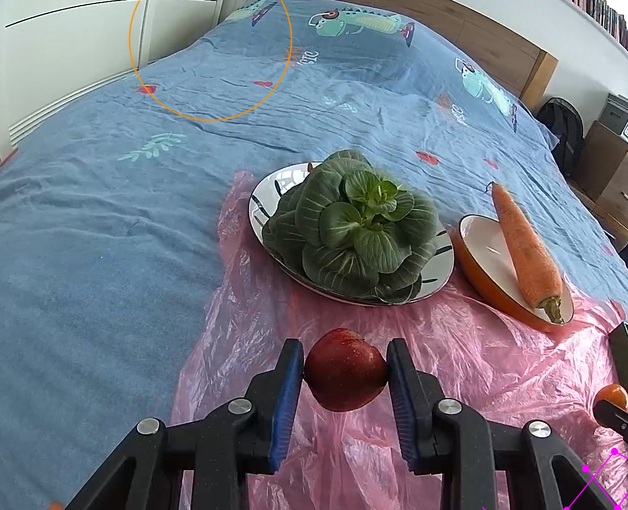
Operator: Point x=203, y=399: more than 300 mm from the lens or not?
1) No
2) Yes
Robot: 1
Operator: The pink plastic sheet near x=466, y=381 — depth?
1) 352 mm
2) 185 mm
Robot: 2
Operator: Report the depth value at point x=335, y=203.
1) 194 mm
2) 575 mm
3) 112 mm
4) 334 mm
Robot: 1
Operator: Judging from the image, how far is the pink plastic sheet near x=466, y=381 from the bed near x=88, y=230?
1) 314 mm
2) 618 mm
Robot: 1
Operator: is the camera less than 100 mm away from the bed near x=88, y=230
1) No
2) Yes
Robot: 1
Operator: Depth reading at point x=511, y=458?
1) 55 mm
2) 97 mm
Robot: 1
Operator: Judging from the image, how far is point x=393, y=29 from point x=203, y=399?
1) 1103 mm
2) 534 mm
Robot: 1
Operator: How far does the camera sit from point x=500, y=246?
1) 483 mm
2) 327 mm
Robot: 2
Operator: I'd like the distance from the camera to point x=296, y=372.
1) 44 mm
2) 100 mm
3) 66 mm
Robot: 2
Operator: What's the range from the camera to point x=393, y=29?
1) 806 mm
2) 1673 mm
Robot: 1
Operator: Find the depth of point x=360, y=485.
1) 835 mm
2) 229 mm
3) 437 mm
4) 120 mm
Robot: 4
